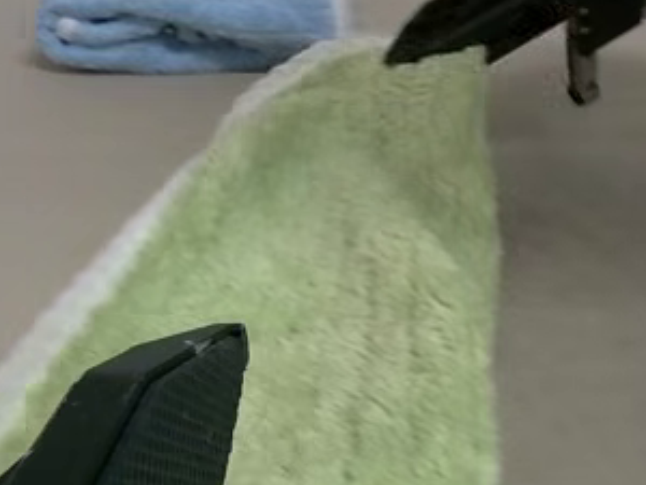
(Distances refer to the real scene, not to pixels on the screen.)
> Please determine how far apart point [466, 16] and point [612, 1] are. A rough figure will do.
5 cm.
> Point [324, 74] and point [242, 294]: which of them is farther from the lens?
Point [324, 74].
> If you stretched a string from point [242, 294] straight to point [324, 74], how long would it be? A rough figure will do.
13 cm.
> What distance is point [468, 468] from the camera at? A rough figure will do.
17 cm.
